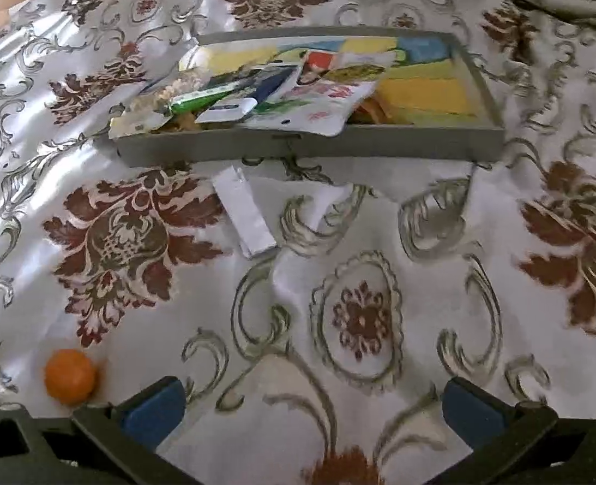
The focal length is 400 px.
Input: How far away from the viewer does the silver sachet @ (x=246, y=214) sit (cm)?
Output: Approximately 28.0 centimeters.
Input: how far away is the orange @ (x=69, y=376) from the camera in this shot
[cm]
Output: 20.2 centimeters or so.
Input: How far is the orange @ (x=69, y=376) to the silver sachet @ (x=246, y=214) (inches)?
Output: Roughly 6.2 inches in a straight line.
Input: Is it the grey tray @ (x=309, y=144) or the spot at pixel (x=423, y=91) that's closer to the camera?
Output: Closer: the grey tray @ (x=309, y=144)
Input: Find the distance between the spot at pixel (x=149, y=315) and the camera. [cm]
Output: 24.3 centimeters, roughly.
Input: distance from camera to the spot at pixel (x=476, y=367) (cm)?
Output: Depth: 19.8 centimeters.
